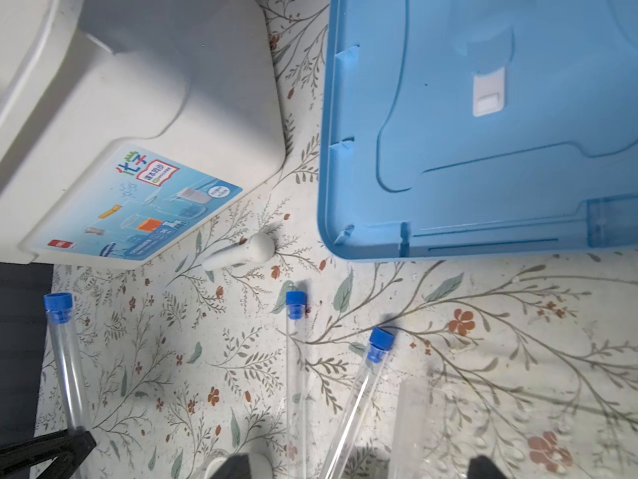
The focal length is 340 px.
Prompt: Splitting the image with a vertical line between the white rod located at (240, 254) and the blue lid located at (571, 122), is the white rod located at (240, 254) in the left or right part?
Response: Left.

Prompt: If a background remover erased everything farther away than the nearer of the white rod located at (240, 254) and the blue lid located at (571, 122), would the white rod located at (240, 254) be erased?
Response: Yes.

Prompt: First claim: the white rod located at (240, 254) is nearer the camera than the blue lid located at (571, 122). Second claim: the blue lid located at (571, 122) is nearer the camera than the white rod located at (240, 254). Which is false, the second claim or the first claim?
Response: The first claim.

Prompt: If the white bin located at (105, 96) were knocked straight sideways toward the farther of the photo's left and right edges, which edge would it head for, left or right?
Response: Right.

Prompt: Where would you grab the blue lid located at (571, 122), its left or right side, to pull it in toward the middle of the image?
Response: Left.

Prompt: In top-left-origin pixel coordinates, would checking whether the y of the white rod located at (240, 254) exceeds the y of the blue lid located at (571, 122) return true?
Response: Yes.

